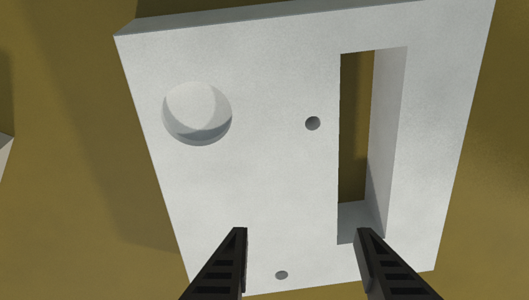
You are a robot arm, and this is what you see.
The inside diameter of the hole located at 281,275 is 8 mm.
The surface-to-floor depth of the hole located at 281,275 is 5 mm.
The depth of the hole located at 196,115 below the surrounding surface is 5 mm.
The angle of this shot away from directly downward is 31 degrees.
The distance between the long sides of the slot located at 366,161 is 27 mm.
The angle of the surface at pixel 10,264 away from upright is 90 degrees.
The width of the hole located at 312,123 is 7 mm.
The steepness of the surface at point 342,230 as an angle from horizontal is 90 degrees.
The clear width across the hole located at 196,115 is 30 mm.
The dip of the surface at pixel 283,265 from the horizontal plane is 0 degrees.
